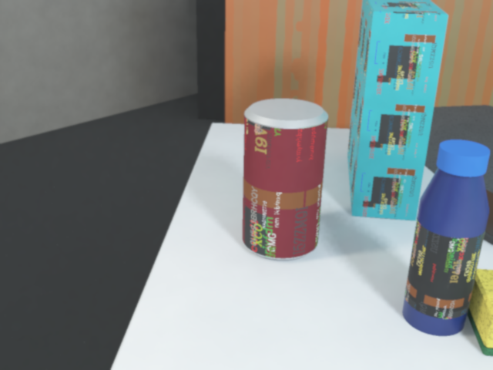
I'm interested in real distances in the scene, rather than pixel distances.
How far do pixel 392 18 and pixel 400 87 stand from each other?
59 millimetres

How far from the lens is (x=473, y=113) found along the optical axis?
2.842 ft

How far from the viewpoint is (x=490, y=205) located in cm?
56.7

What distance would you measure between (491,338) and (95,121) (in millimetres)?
2878

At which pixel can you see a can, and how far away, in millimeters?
(283, 177), 448 millimeters

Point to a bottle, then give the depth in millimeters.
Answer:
(447,240), 370 millimeters

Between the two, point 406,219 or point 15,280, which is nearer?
point 406,219

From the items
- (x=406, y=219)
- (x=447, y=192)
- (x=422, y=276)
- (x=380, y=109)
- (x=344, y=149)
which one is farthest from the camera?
(x=344, y=149)

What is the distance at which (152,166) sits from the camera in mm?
2516

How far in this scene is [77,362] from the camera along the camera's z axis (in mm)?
1408

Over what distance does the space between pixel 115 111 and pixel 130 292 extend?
1699 millimetres

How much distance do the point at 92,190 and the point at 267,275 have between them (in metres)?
1.927

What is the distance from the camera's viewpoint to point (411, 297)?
0.403 metres

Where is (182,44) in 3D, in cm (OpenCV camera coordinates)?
(-37.3, -81.5, 337.7)

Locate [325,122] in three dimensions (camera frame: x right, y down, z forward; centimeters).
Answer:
(6.1, -4.8, 44.8)

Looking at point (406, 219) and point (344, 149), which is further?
point (344, 149)

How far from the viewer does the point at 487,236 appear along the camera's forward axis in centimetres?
51.4

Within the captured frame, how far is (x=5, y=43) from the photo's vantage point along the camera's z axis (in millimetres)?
2612

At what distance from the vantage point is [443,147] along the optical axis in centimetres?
36.5
